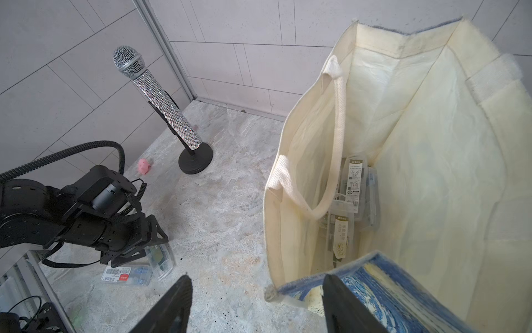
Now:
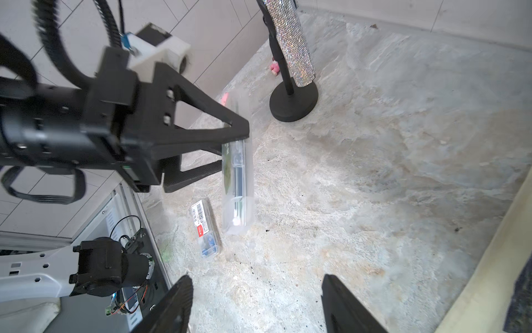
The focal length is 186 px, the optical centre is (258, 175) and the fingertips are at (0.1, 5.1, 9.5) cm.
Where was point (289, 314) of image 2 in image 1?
[202, 318]
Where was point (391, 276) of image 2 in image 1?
[264, 259]
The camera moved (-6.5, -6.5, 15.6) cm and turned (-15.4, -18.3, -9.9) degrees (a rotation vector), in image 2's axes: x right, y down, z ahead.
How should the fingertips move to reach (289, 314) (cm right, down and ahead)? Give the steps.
Same point in image 1: (202, 318)
Lens distortion: small
Without the rotation = (202, 318) rotated by (15.4, 18.3, 9.9) degrees = (251, 241)
Shift in y = 241 - 314 = -73 px
Pixels from centre = 241 - 175 = 66 px
Depth = (focal length * move down - pixels from centre * move ahead) / shift = (186 * (-6.5) - 66 * 15.6) / (-73) = (-1209 - 1029.6) / (-73) = -2238.6 / (-73) = 30.7 cm
Right of the camera ~ 5.3 cm
Down from the camera ~ 21.3 cm
From the fingertips = (right, down, depth) - fingertips = (5.3, 21.3, 30.7) - (0.1, 5.1, 9.5) = (5.2, 16.2, 21.2) cm
Between the fingers? no
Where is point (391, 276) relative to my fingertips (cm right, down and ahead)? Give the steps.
Same point in image 1: (264, 259)
Lens distortion: small
Without the rotation = (264, 259) rotated by (15.4, 18.3, 9.9) degrees = (313, 212)
Shift in x = 313 - 391 = -78 px
Pixels from centre = 313 - 258 = 55 px
Depth = (focal length * move right - pixels from centre * move ahead) / shift = (186 * (-6.5) - 55 * 15.6) / (-78) = (-1209 - 858) / (-78) = -2067 / (-78) = 26.5 cm
Right of the camera ~ 19.1 cm
Down from the camera ~ 13.3 cm
From the fingertips = (right, down, depth) - fingertips = (19.1, 13.3, 26.5) - (0.1, 5.1, 9.5) = (19.0, 8.2, 17.0) cm
Between the fingers? no
